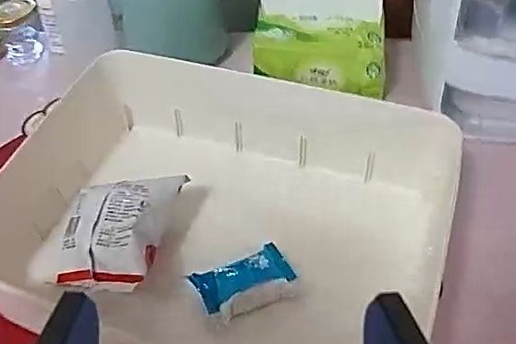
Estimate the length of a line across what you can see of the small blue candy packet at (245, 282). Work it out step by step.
Physical span: about 6.9 cm
Endpoints: (202, 300), (289, 264)
Span in the image = sqrt((289 - 202)^2 + (300 - 264)^2) = 94 px
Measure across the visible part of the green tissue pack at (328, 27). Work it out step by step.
Physical span: about 12.4 cm
Endpoints: (256, 26), (383, 29)
Span in the image = sqrt((383 - 256)^2 + (29 - 26)^2) = 127 px
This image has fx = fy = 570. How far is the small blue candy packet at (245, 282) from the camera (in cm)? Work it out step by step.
Depth = focal length * physical span / span in the image = 570 * 6.9 / 94 = 41.8 cm
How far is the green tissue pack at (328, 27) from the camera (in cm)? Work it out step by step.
Depth = focal length * physical span / span in the image = 570 * 12.4 / 127 = 55.7 cm
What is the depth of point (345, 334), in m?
0.381
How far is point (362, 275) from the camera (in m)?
0.415
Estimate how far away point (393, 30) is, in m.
0.607
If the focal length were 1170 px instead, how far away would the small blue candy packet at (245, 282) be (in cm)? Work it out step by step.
Depth = focal length * physical span / span in the image = 1170 * 6.9 / 94 = 85.9 cm
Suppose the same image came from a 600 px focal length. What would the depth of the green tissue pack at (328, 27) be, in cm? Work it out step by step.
Depth = focal length * physical span / span in the image = 600 * 12.4 / 127 = 58.6 cm
